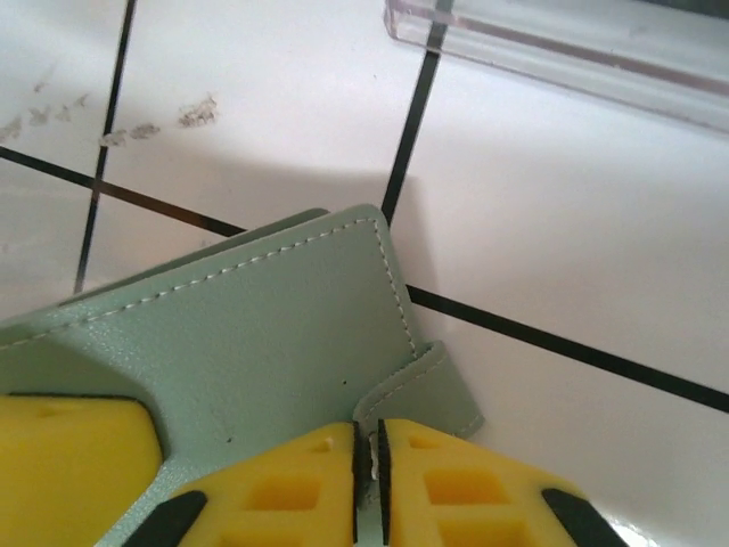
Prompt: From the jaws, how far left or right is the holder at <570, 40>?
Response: right by 4.3 centimeters

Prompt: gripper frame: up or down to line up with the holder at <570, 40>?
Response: up

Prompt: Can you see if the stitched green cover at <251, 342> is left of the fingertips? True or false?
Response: true

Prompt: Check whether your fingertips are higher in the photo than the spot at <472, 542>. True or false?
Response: true

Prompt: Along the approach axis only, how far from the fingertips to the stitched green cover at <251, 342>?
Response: 0.6 centimeters

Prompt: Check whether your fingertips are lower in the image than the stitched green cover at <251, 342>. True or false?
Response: true

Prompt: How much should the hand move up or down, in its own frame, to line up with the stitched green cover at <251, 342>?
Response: up by 2.1 centimeters

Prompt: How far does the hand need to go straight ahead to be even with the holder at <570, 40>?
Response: 4.2 centimeters

